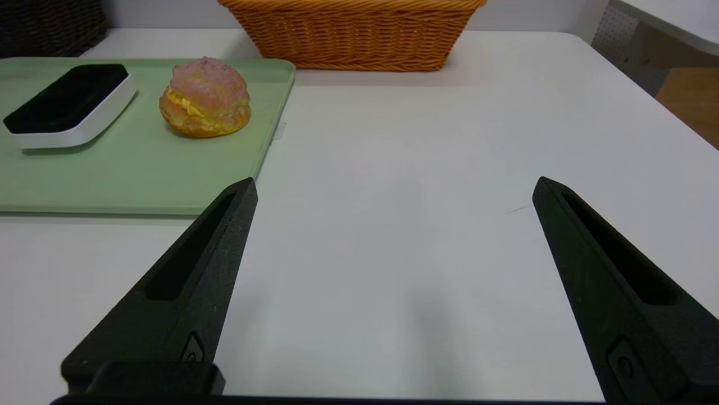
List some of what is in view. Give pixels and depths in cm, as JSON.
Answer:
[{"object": "bun", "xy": [205, 97], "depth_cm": 31.4}, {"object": "tray", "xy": [141, 174], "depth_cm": 29.8}]

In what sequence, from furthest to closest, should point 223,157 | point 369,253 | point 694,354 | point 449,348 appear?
point 223,157 > point 369,253 > point 449,348 > point 694,354

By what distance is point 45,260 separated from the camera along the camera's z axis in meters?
0.234

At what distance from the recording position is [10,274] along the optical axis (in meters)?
0.225

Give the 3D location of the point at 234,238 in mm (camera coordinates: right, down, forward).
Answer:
(-35, 9, 99)

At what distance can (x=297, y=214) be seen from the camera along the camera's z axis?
0.874ft

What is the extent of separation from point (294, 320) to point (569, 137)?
302 mm

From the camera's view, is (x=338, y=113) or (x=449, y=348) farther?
(x=338, y=113)

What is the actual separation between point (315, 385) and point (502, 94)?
0.365 m

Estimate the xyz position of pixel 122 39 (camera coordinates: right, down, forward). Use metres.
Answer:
(-0.360, -0.247, 0.540)

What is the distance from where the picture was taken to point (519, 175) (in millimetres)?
301

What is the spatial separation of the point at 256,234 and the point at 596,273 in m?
0.211

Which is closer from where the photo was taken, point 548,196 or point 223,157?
point 548,196

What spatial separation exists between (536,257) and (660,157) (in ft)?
0.625

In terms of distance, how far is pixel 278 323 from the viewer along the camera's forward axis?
7.97 inches

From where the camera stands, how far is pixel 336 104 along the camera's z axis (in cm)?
39.0

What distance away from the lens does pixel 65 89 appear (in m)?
0.343

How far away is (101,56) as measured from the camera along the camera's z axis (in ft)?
1.616
